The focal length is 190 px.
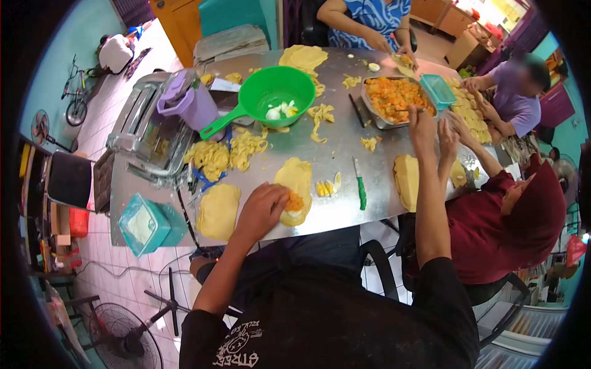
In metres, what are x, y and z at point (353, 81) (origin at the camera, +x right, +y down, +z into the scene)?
(0.174, -0.373, 0.577)

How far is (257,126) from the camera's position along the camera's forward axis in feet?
1.709

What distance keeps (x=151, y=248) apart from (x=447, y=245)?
71.8 cm

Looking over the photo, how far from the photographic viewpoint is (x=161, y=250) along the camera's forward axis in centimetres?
100.9

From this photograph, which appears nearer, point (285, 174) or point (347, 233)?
point (285, 174)

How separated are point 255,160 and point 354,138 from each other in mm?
291

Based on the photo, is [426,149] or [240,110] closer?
[426,149]

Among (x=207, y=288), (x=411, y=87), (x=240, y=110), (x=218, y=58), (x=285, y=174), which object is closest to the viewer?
(x=207, y=288)

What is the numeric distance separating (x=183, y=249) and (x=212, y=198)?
0.937 meters

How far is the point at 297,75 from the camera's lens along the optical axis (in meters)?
0.460

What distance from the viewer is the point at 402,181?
49.5 cm

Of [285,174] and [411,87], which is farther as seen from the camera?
[411,87]

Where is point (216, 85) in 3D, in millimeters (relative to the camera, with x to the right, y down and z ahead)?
(-299, -344, 528)

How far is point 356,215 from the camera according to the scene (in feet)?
1.585

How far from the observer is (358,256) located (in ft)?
1.815

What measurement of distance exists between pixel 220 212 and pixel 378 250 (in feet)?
1.488

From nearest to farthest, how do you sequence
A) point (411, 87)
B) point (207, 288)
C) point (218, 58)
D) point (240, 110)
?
point (207, 288) → point (240, 110) → point (411, 87) → point (218, 58)

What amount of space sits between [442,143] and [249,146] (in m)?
0.570

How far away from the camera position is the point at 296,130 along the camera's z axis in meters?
0.524

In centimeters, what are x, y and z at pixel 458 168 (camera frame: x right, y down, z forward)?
(57.1, -6.7, 52.6)

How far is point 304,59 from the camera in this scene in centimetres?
57.3

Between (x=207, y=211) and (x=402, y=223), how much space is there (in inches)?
27.58

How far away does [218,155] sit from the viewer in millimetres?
459
